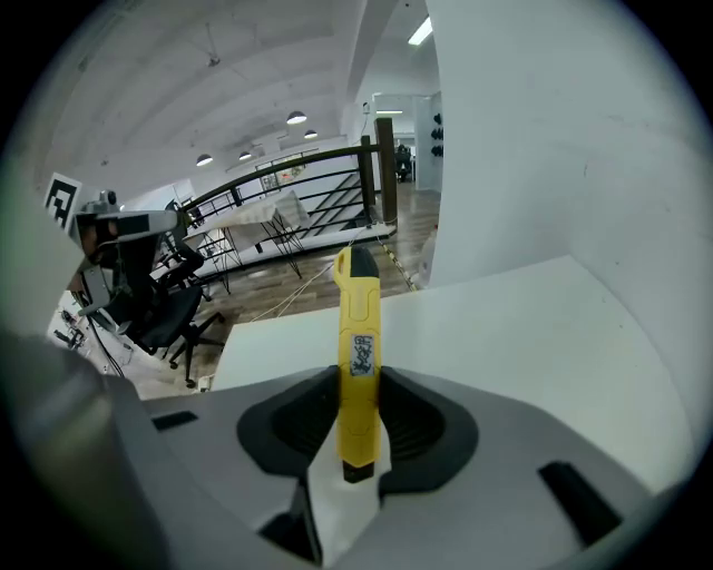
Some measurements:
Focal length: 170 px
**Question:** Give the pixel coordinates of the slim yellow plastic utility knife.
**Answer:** (359, 357)

